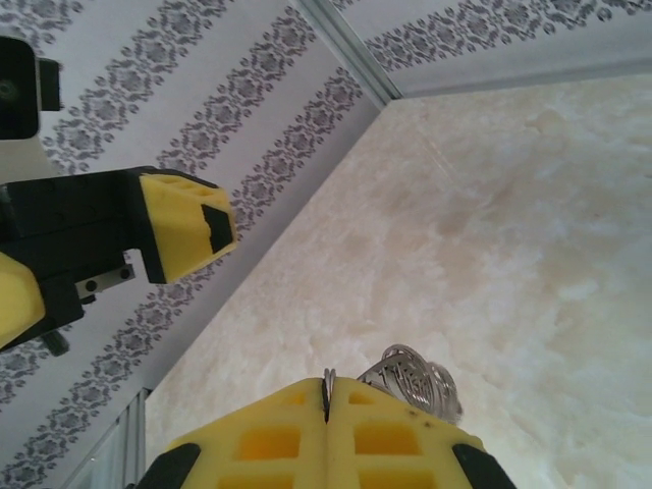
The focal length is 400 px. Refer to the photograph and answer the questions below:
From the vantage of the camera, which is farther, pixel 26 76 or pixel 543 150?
pixel 543 150

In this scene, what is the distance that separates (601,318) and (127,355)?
0.723 meters

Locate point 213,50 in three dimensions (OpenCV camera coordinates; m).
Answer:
(-0.185, -0.325, 0.653)

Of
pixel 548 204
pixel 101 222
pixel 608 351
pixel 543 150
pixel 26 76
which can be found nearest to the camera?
pixel 26 76

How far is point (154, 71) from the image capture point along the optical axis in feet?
2.057

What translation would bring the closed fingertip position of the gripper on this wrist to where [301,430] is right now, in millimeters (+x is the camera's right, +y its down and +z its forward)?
(-5, -4, -24)

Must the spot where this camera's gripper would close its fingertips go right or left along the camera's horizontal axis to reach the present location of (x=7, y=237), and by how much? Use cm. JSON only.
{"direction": "left", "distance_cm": 14.1}

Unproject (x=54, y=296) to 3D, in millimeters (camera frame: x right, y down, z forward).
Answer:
(-124, 22, 181)

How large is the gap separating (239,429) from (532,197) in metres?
0.372

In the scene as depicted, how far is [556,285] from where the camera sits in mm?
301

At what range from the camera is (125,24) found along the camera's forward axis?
596 millimetres

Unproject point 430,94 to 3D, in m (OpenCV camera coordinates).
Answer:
(0.177, -0.263, 0.678)

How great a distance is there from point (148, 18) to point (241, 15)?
0.478ft

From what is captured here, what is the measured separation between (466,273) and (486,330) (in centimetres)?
6.5

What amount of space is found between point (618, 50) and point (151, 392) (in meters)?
0.861

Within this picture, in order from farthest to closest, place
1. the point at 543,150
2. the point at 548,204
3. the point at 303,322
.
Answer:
1. the point at 303,322
2. the point at 543,150
3. the point at 548,204

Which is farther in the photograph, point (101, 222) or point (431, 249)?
point (431, 249)

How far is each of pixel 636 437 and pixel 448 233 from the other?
0.237 meters

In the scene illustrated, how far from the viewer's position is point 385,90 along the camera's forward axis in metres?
0.765

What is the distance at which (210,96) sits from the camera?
669mm

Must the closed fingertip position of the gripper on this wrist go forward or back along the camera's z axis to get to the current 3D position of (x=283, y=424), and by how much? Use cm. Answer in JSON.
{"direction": "back", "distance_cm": 2.2}

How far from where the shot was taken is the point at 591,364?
253 mm

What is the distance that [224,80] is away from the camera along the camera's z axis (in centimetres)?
67.2

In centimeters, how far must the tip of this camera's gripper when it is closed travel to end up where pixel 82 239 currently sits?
16.3

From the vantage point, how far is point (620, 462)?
21.6 centimetres

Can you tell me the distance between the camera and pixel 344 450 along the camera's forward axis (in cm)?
6.2

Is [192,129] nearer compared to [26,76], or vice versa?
[26,76]
